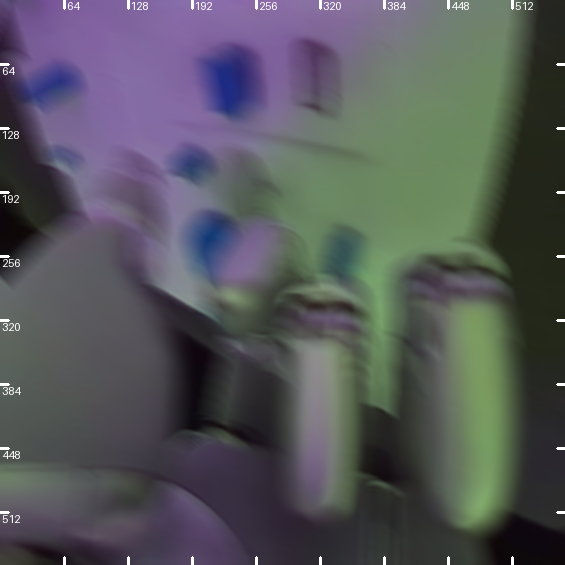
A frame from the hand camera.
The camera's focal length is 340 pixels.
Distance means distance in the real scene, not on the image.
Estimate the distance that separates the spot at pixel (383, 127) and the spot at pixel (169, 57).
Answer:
0.11 m.
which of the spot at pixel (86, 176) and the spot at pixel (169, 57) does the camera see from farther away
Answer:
The spot at pixel (86, 176).
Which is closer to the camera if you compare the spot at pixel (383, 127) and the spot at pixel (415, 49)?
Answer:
The spot at pixel (415, 49).
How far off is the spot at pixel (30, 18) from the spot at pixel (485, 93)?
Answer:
0.33 m.
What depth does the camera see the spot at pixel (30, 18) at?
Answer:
0.19 m.
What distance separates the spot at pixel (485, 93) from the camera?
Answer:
0.11 m.
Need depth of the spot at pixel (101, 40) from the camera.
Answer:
0.17 m.
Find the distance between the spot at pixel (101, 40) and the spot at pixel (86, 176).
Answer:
0.11 m.
